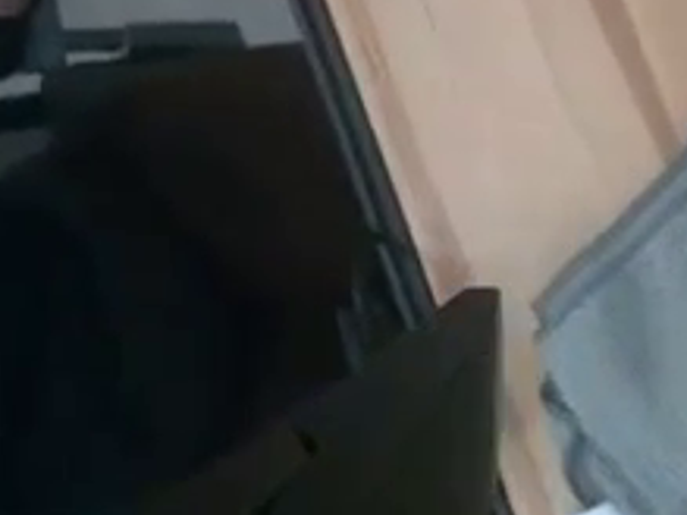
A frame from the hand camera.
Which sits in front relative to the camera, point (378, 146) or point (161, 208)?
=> Point (378, 146)
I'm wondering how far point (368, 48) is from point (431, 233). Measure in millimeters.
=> 88 mm
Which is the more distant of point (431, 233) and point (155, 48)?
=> Point (155, 48)
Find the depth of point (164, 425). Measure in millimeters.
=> 823 mm
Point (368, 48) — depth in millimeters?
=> 461 mm
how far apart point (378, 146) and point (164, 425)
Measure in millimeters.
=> 419 mm
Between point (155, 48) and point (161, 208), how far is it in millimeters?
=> 251 mm
